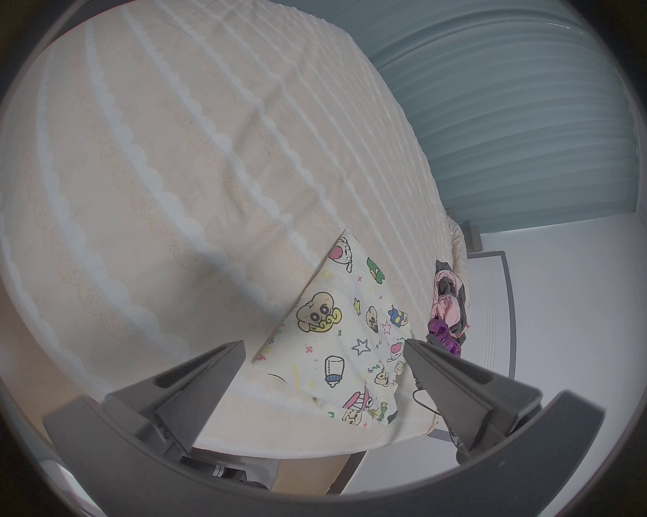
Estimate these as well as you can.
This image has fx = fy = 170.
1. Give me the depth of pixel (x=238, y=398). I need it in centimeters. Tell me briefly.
In camera coordinates, pixel (x=238, y=398) has a depth of 12.6 centimeters.
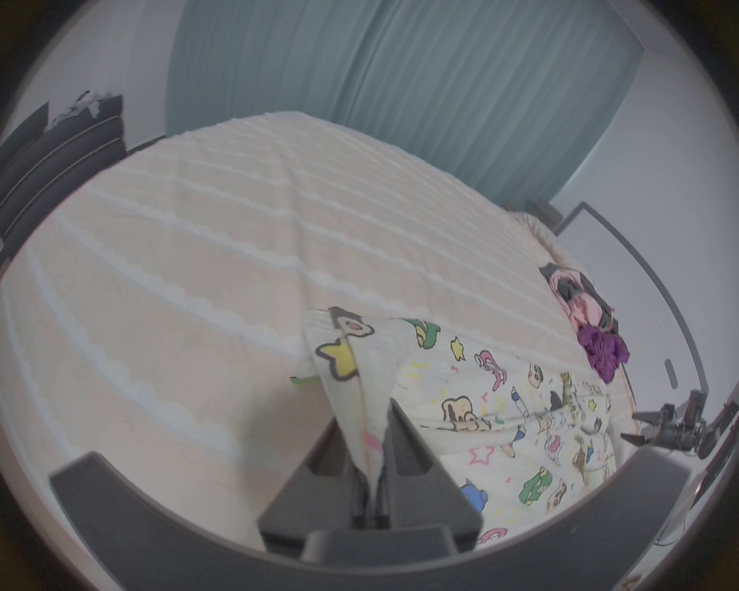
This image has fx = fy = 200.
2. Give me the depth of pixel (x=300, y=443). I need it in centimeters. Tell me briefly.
In camera coordinates, pixel (x=300, y=443) has a depth of 10.5 centimeters.
